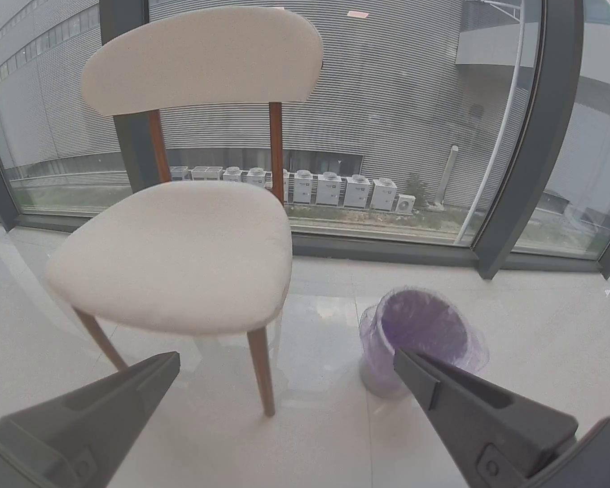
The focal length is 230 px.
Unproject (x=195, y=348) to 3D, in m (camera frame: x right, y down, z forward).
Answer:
(-0.308, 0.303, 0.592)

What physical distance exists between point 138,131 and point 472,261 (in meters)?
1.419

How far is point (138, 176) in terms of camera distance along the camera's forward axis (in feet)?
2.110

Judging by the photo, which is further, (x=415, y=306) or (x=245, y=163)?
(x=245, y=163)

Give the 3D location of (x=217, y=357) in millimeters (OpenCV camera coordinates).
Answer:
(-237, 318, 581)

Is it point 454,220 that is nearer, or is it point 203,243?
point 203,243

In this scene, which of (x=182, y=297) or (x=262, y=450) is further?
(x=262, y=450)

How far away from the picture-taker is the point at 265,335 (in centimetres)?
28.3

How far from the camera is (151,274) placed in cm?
24.7

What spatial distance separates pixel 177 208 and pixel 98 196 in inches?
37.28

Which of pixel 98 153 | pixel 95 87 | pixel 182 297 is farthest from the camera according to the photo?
pixel 98 153

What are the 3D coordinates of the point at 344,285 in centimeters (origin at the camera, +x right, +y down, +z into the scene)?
(14.3, 15.0, 84.1)

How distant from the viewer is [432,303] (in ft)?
1.714

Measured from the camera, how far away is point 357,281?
86.3 cm

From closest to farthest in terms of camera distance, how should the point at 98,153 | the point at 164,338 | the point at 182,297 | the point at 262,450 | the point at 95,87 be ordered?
the point at 182,297 < the point at 95,87 < the point at 262,450 < the point at 164,338 < the point at 98,153

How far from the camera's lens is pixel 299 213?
933mm

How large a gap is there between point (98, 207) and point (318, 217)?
1.111 m

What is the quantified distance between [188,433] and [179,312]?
1.478 ft

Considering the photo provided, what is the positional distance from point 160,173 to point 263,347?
49.4 centimetres

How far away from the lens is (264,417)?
47.8 centimetres

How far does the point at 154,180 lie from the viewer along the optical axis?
697 mm

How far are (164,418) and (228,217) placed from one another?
527mm

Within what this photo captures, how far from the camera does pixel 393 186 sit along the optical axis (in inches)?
33.49
